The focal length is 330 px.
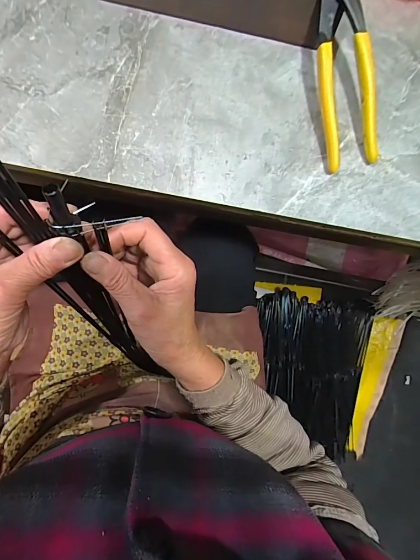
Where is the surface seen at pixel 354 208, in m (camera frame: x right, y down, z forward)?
(0.141, -0.068, 0.351)

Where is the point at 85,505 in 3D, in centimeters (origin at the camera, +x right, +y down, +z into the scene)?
(-7.8, 14.1, 18.4)

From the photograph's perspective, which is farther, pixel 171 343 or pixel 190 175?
pixel 190 175

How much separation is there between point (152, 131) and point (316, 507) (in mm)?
369

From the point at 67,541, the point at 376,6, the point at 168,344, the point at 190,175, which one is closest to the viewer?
the point at 67,541

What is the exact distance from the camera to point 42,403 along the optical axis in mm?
403

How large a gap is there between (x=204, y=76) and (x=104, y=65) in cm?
9.3

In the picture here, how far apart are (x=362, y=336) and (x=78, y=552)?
48.45 inches

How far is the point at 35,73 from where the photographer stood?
29.9 cm

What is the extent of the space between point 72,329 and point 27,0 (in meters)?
0.351

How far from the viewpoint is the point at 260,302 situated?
43.68 inches

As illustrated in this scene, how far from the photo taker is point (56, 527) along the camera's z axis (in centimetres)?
16.9

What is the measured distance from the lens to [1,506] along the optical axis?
16.1cm

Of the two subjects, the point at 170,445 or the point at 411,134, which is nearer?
the point at 170,445

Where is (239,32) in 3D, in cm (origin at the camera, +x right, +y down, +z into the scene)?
(2.5, -23.0, 33.6)

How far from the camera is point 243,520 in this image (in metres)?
0.198

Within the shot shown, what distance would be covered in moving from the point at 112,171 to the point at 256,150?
0.460ft

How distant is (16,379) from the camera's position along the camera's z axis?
0.447 m

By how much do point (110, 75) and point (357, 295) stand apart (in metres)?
1.044

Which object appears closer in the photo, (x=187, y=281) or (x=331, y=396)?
(x=187, y=281)

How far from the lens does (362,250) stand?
1.258 m

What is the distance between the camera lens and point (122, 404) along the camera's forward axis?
0.377m

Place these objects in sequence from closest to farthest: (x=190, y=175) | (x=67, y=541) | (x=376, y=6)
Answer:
(x=67, y=541) < (x=190, y=175) < (x=376, y=6)
